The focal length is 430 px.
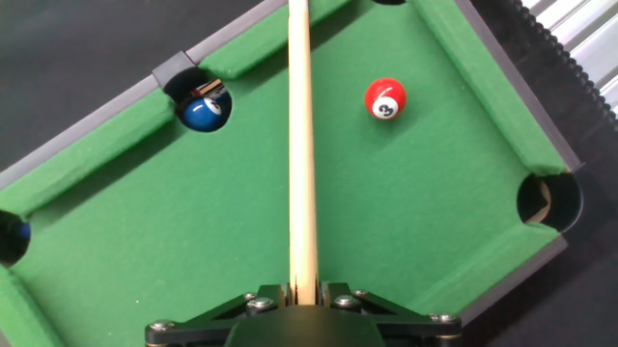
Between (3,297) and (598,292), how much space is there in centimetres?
41.0

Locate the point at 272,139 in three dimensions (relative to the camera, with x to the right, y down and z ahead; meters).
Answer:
(-0.025, -0.020, 0.279)

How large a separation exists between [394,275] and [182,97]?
0.577ft

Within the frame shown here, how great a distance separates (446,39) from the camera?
277 mm

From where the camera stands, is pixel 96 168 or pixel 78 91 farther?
pixel 78 91

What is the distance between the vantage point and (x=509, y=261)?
268 millimetres

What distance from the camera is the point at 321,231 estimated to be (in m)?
0.28

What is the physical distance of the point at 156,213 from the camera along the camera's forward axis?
272 millimetres

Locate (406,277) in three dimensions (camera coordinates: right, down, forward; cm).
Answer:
(6.0, 6.9, 27.9)

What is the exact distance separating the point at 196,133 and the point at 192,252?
0.244 feet

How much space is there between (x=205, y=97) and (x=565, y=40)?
0.937ft

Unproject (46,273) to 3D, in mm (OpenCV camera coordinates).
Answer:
(-161, 63, 266)

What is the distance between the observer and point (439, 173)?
0.28m

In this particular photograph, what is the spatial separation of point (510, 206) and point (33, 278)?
30.1 cm

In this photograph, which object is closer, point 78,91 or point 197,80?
point 197,80

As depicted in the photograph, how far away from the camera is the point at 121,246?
0.885 ft

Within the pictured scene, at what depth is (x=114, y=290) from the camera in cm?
26.8

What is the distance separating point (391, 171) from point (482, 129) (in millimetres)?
66

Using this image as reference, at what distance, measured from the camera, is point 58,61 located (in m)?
0.33

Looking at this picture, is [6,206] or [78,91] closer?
[6,206]

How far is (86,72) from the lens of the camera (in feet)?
1.07
